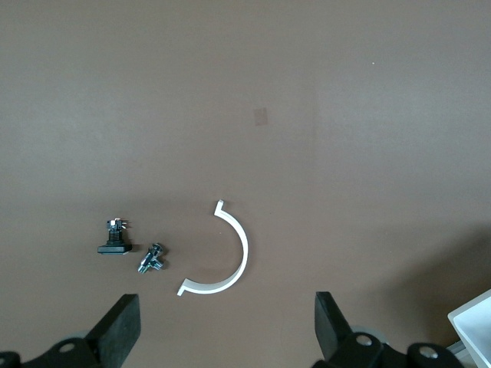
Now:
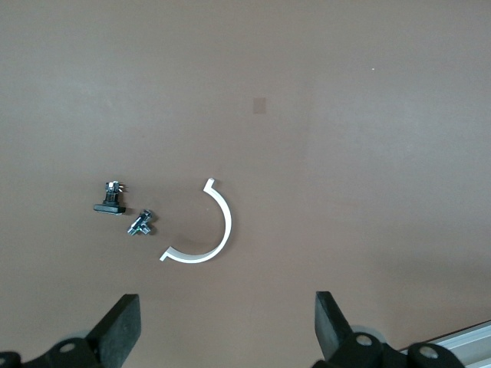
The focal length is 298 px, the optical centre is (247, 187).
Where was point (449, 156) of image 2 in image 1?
[462, 141]
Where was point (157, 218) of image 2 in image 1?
[168, 250]
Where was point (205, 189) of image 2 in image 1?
[215, 213]
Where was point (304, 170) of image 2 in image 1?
[317, 177]
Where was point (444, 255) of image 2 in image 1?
[472, 244]
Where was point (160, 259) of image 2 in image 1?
[178, 294]
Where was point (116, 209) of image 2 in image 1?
[122, 248]
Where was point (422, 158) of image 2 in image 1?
[436, 147]
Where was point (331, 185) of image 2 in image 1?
[347, 188]
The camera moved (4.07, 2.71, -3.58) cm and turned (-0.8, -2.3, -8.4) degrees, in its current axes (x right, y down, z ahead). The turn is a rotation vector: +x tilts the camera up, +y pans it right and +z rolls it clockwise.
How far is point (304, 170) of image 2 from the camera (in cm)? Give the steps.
Same point in image 1: (317, 177)
Lens distortion: small
With the camera's turn undone = (317, 177) rotated by (0.8, 2.3, 8.4) degrees = (331, 184)
Parallax in x = 331 - 304 = 27 px
Pixels from centre = 331 - 247 = 84 px
Depth = (focal length × move right - pixels from centre × move ahead) / parallax = (298 × 4.07 - 84 × (-3.58)) / 27 = (1212.86 - (-300.72)) / 27 = 1513.58 / 27 = 56.1 cm
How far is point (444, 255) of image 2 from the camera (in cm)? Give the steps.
Same point in image 1: (472, 244)
Lens distortion: small
With the camera's turn undone = (472, 244) rotated by (0.8, 2.3, 8.4) degrees = (480, 275)
Parallax in x = 480 - 444 = 36 px
Pixels from centre = 480 - 247 = 233 px
Depth = (focal length × move right - pixels from centre × move ahead) / parallax = (298 × 4.07 - 233 × (-3.58)) / 36 = (1212.86 - (-834.14)) / 36 = 2047 / 36 = 56.9 cm
